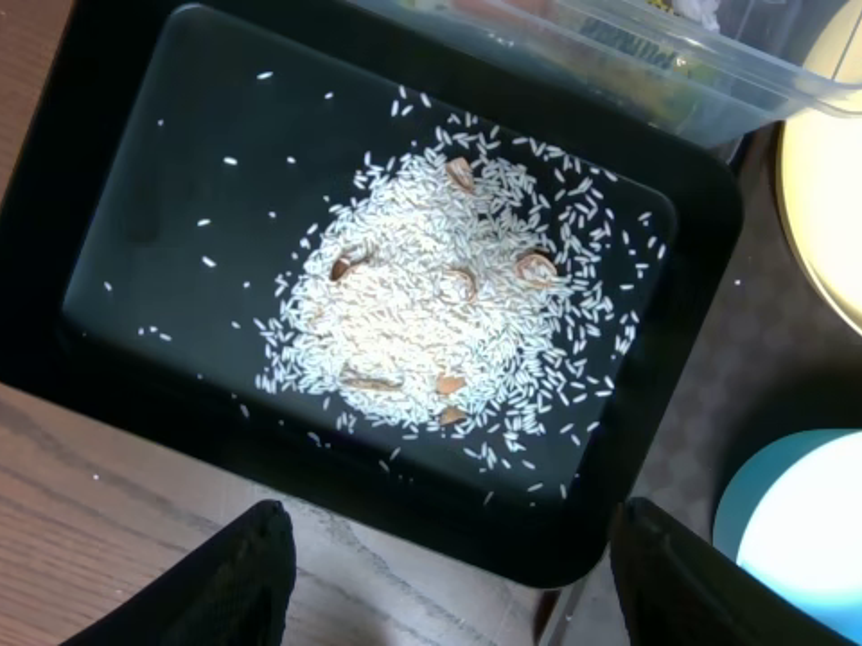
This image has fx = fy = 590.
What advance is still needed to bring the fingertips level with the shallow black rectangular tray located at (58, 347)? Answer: The shallow black rectangular tray located at (58, 347) is 16.0 centimetres ahead.
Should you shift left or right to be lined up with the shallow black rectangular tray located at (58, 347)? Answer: Left.
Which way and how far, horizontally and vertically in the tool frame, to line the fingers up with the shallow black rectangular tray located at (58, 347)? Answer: The alignment correction needed for the shallow black rectangular tray located at (58, 347) in the tool frame is 17.6 centimetres left and 5.3 centimetres down.
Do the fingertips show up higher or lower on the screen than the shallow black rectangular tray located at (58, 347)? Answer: The fingertips are lower in the image.
